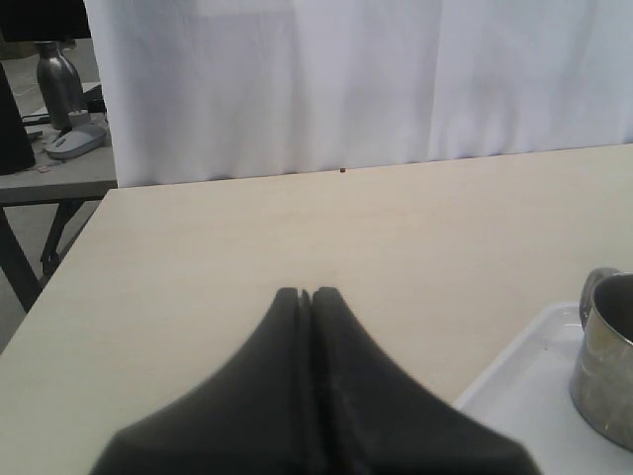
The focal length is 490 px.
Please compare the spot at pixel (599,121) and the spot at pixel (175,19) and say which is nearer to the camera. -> The spot at pixel (175,19), I think.
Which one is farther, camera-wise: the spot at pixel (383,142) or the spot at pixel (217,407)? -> The spot at pixel (383,142) is further away.
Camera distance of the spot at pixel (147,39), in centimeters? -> It's about 65.1 centimetres away.
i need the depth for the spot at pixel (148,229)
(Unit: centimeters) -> Somewhere near 62.9 centimetres.
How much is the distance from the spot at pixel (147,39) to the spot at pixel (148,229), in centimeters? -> Estimated: 25.2 centimetres.
